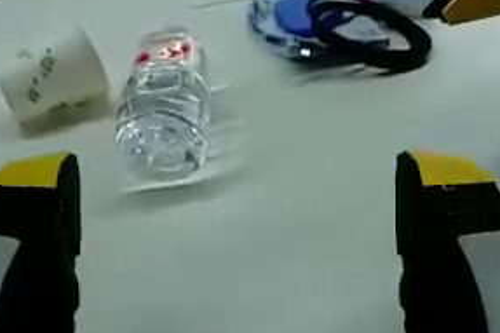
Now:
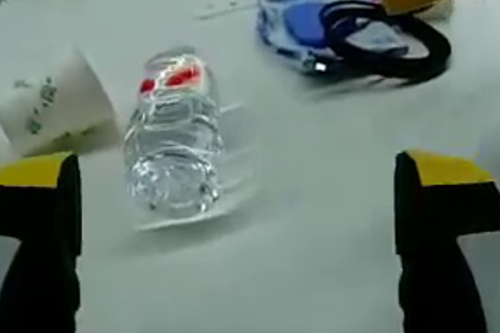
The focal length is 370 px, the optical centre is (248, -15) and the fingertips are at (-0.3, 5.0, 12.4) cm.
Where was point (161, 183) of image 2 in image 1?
[149, 145]
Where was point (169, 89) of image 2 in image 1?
[163, 62]
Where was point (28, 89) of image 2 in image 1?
[30, 59]
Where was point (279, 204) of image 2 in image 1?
[261, 173]
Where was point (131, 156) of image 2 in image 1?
[123, 121]
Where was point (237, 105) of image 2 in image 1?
[226, 85]
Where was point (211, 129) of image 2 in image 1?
[200, 101]
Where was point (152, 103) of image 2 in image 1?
[145, 73]
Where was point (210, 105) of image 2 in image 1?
[200, 81]
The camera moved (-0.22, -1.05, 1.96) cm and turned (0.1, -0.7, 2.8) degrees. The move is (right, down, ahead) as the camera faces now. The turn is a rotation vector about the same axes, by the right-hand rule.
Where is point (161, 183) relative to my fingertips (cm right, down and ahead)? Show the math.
Match in image 1: (149, 145)
Lens distortion: too large to triangulate
Depth by eye ~ 17.3 cm
Right of the camera ~ -4.6 cm
Down from the camera ~ 10.5 cm
From the fingertips = (right, down, depth) - fingertips = (-4.6, 10.5, 17.3) - (-0.3, 5.0, 12.4) = (-4.3, 5.5, 4.9) cm
Would closing now pinch that exact spot? no
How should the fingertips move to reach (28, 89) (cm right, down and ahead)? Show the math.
Match in image 1: (30, 59)
Lens distortion: too large to triangulate
Depth by eye ~ 23.3 cm
Right of the camera ~ -16.4 cm
Down from the camera ~ 7.8 cm
From the fingertips = (right, down, depth) - fingertips = (-16.4, 7.8, 23.3) - (-0.3, 5.0, 12.4) = (-16.1, 2.8, 10.9) cm
Would closing now pinch that exact spot? no
